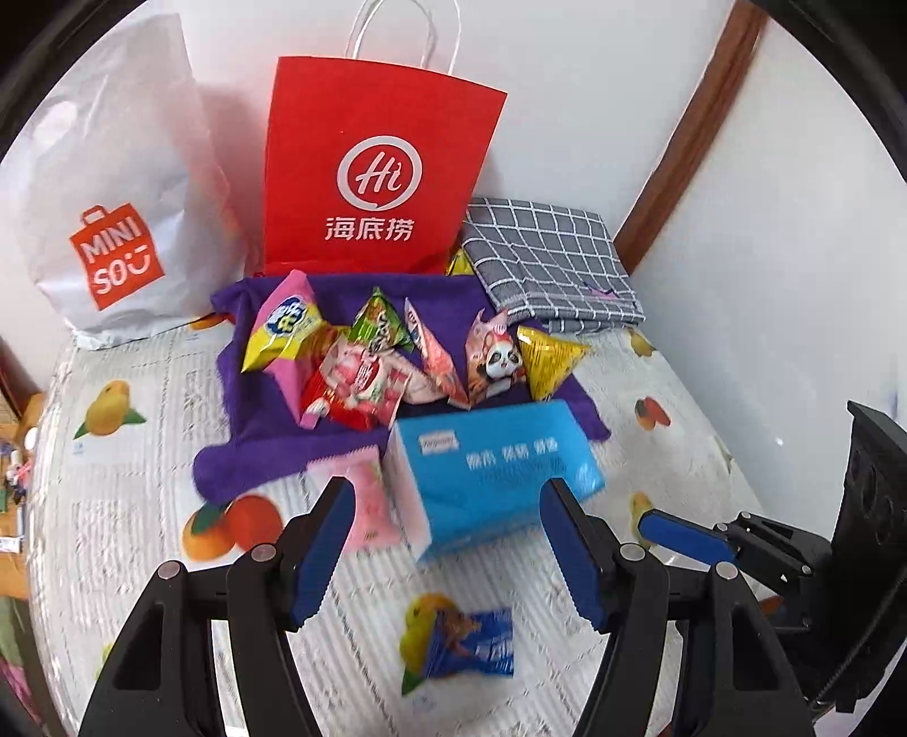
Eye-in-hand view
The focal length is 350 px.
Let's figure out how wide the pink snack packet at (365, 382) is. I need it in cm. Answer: The pink snack packet at (365, 382): about 6.9 centimeters.
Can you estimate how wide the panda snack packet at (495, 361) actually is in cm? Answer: About 5.4 centimeters, judging by the image.
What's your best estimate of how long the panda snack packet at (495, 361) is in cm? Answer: It comes to about 7.6 centimeters.
